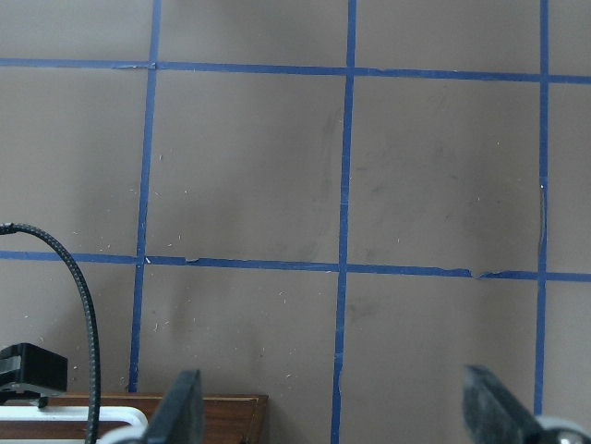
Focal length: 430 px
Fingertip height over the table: 14 inches
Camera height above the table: 20 inches
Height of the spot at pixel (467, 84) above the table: 0 inches
